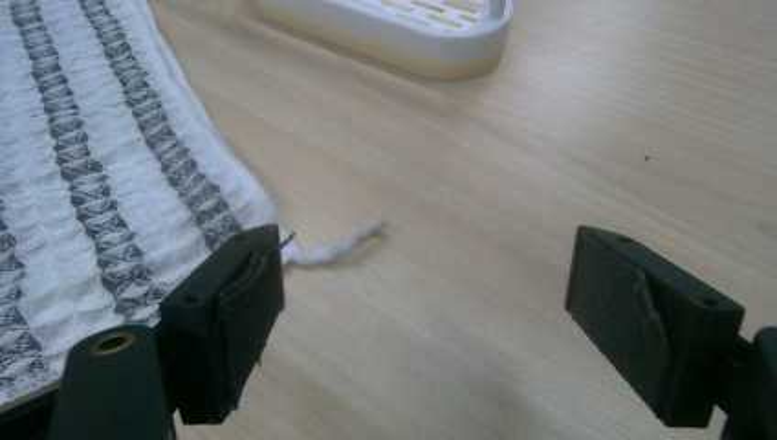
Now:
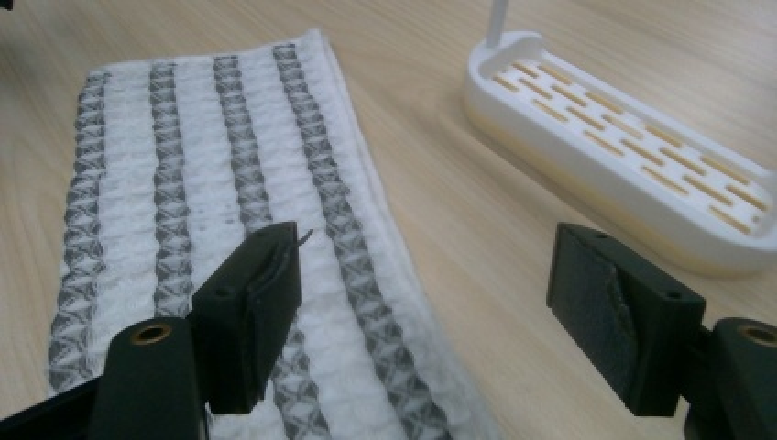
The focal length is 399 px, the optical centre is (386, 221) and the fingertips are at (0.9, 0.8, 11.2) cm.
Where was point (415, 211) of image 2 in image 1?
[209, 80]
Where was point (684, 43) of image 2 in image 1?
out of view
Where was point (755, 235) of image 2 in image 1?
[465, 26]
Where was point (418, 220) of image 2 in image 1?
[213, 85]
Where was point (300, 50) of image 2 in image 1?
out of view
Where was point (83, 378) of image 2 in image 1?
out of view
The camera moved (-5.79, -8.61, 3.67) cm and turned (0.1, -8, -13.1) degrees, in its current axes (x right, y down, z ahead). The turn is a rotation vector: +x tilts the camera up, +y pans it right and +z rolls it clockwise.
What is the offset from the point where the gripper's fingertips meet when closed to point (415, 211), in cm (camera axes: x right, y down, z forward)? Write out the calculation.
Same point in image 1: (209, 80)
Lens distortion: small
With the camera's turn undone = (209, 80) rotated by (-0.1, 8, 13.1) degrees = (306, 58)
Disparity in y = 58 - 211 = -153 px
Pixels from centre = 58 - 221 = -163 px
Depth = (focal length * move down - pixels from centre * move ahead) / disparity = (399 * (-8.61) - (-163) * 3.67) / (-153) = (-3435.39 - (-598.21)) / (-153) = -2837.18 / (-153) = 18.5 cm
Right of the camera = (x - centre x) * depth / focal length = (415 - 386) * 18.5 / 399 = 1.3 cm
Down from the camera = (y - centre y) * depth / focal length = (211 - 221) * 18.5 / 399 = -0.5 cm
Offset = (right, down, depth) - fingertips = (1.3, -0.5, 18.5) - (0.9, 0.8, 11.2) = (0.4, -1.3, 7.3) cm
Is that point where the fingertips would close? no
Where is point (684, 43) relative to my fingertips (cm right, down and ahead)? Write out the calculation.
Same point in image 1: out of view, so can't triangulate
Estimated depth ~ 25.9 cm
Right of the camera ~ 19.5 cm
Down from the camera ~ -11.7 cm
Offset = (right, down, depth) - fingertips = (19.5, -11.7, 25.9) - (0.9, 0.8, 11.2) = (18.6, -12.5, 14.7) cm
Is that point where the fingertips would close? no
